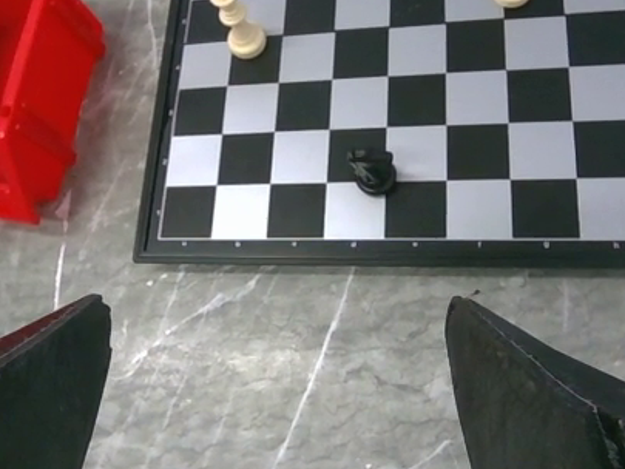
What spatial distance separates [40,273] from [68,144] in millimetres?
93

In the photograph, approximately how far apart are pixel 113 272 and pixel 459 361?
1.033ft

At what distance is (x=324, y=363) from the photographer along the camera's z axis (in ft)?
1.180

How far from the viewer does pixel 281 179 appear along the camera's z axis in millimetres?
377

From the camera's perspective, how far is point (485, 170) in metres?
0.353

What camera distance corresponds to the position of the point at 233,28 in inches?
15.36

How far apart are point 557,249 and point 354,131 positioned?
0.448 ft

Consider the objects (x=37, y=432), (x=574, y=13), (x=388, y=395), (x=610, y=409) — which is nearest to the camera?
(x=610, y=409)

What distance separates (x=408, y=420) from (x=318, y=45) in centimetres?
24.2

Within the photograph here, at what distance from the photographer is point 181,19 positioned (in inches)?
16.95

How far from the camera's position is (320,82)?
0.392m

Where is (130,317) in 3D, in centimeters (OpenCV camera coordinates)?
(-11.9, 5.4, 39.3)

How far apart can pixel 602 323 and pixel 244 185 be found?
0.222 metres

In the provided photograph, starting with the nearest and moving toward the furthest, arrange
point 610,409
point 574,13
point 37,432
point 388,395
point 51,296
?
1. point 610,409
2. point 37,432
3. point 388,395
4. point 574,13
5. point 51,296

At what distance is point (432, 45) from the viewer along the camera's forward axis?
0.383 metres

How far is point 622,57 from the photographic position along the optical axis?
357 mm

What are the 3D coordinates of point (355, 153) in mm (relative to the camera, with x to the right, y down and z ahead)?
(23, -44, 331)

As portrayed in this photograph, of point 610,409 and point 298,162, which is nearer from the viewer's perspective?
point 610,409

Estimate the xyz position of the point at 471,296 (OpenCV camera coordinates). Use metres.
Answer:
(0.092, 0.036, 0.354)

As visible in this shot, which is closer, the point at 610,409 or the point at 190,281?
the point at 610,409

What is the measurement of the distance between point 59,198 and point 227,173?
136 mm

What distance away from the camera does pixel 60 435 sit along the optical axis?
0.117 m
